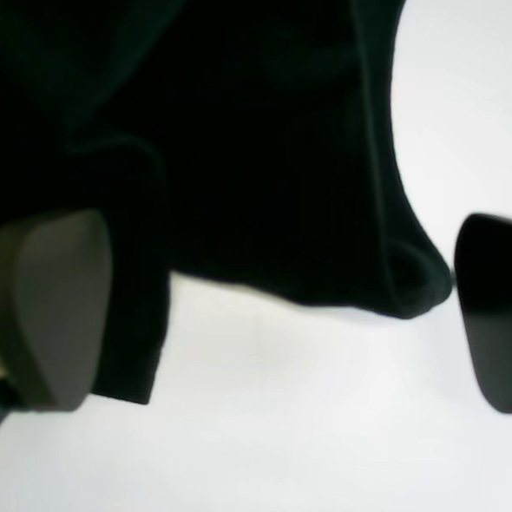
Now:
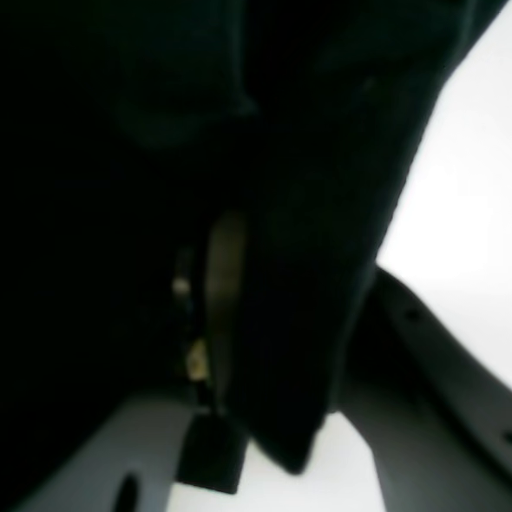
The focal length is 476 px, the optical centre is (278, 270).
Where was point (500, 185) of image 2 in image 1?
[420, 175]
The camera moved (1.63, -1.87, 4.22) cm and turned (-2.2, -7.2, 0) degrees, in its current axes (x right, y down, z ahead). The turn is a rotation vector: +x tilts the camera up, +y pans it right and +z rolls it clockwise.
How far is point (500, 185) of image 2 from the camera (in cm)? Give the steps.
Match in image 1: (420, 175)
Lens distortion: small
Without the rotation = (420, 175) rotated by (2.2, 7.2, 0) degrees = (490, 151)
Disparity in y = 151 - 185 = -34 px
Pixels from centre = 151 - 270 = -119 px
Depth = (focal length × move down - pixels from centre × move ahead) / disparity = (476 × (-1.87) - (-119) × 4.22) / (-34) = (-890.12 - (-502.18)) / (-34) = -387.94 / (-34) = 11.4 cm
